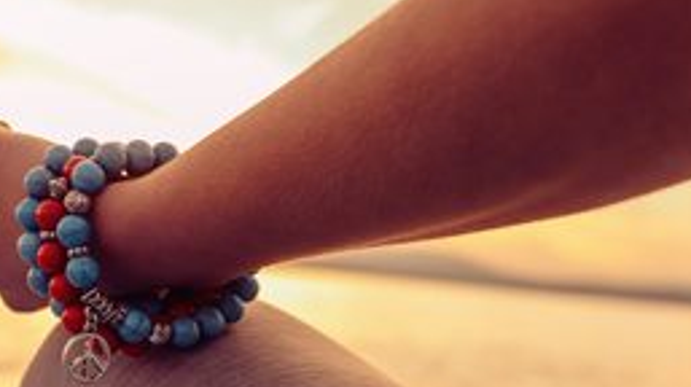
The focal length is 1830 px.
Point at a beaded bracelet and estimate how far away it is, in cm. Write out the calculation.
Pixel: (82, 270)
Edges: (44, 159), (162, 345)
Size in the image = √((162 - 44)² + (345 - 159)²) = 220 px
Actual size ≈ 7.0 cm
Distance from the camera = focal length × actual size / size in the image = 1830 × 7.0 / 220 = 58.2 cm
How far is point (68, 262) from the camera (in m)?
0.580
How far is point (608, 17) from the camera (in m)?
0.485
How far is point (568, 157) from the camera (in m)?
0.500
